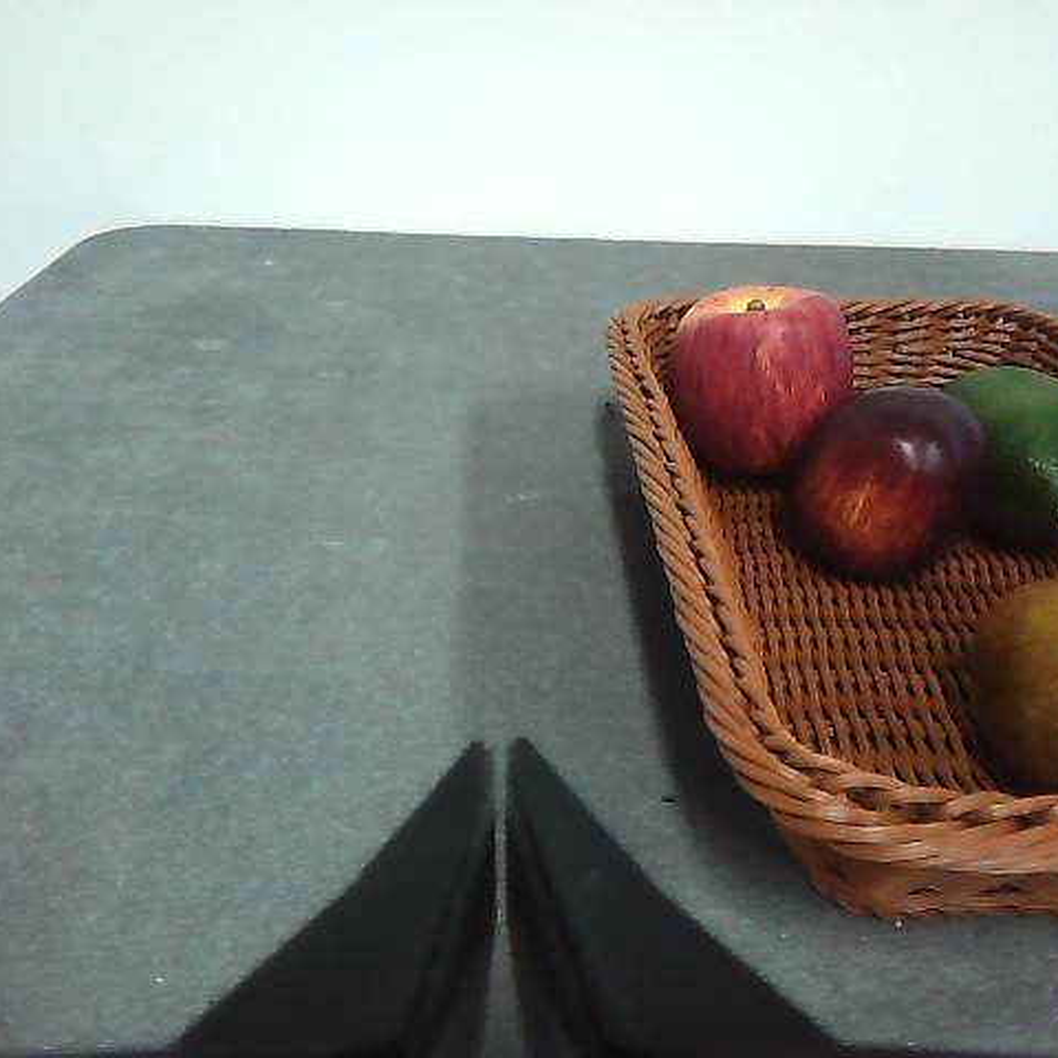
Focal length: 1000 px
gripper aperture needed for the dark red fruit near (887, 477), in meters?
The dark red fruit near (887, 477): about 0.055 m.
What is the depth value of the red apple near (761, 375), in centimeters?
Roughly 35.8 cm.
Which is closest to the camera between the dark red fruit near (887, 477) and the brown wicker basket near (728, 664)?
Going with the brown wicker basket.
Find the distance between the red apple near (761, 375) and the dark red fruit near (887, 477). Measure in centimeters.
It comes to 6.5 cm.
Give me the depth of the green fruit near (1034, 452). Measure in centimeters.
I'd estimate 33.4 cm.
